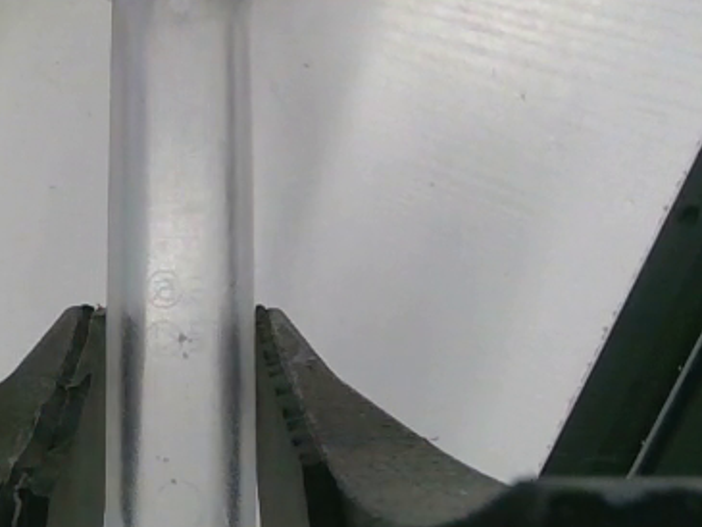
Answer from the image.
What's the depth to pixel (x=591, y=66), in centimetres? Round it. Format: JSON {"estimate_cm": 33}
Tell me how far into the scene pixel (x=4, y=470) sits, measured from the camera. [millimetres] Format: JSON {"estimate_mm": 74}
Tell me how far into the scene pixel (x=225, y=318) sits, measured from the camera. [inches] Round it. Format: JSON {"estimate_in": 5}
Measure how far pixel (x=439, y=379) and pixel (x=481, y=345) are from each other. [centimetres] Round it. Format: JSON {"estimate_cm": 2}
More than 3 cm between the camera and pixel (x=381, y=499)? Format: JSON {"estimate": true}
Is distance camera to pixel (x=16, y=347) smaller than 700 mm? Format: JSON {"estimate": true}
